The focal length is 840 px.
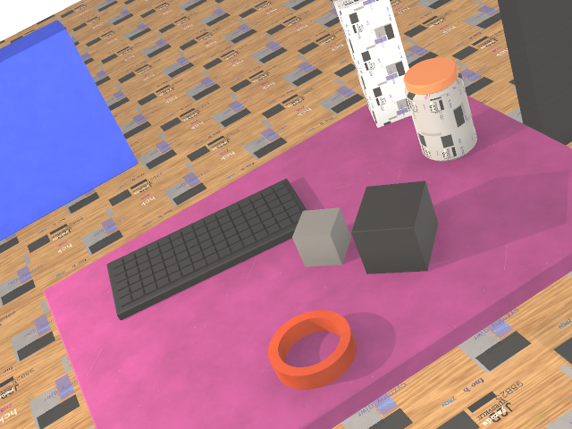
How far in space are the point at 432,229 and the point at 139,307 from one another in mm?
414

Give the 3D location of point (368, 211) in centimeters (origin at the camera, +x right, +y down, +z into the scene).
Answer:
(10.3, -0.4, 104.7)

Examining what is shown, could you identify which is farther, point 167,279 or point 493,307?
point 167,279

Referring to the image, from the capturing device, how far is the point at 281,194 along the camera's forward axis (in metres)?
1.244

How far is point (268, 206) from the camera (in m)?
1.237

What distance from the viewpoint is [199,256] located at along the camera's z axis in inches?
46.93

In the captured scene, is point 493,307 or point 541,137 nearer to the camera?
point 493,307

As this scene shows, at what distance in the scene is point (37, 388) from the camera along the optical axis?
2526mm

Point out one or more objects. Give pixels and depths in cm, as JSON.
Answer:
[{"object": "jar", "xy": [440, 109], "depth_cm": 114.0}, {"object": "box", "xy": [395, 228], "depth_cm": 100.3}, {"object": "block", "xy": [322, 237], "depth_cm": 107.6}, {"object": "keyboard", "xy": [204, 248], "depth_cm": 120.2}]

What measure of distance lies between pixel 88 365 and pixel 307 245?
0.331m

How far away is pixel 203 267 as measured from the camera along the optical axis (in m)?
1.172

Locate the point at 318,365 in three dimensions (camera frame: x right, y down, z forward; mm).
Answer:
(36, 169, 939)

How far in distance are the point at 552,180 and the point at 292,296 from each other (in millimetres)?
369

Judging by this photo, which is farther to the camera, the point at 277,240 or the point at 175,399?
the point at 277,240

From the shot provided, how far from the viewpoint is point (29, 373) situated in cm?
259.8

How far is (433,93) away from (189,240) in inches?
16.11

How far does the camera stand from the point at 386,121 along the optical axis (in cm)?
132.4

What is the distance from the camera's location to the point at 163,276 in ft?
3.882
